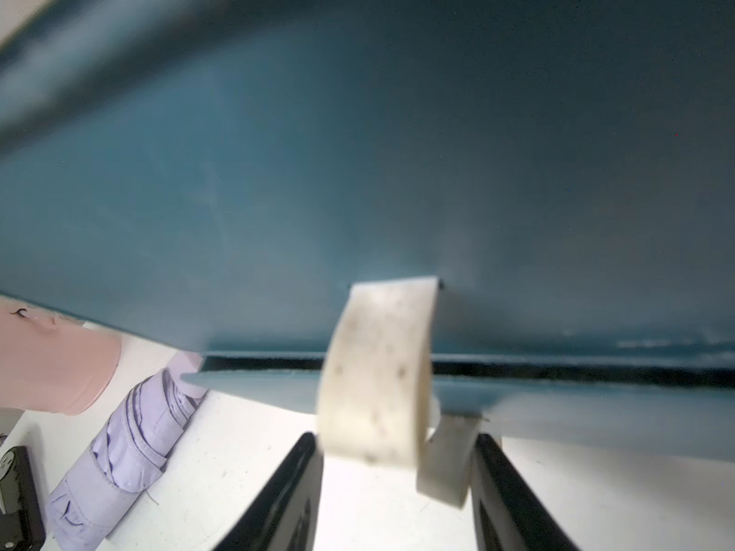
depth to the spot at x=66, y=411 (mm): 370
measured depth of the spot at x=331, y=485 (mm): 215
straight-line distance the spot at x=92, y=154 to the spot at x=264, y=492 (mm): 68
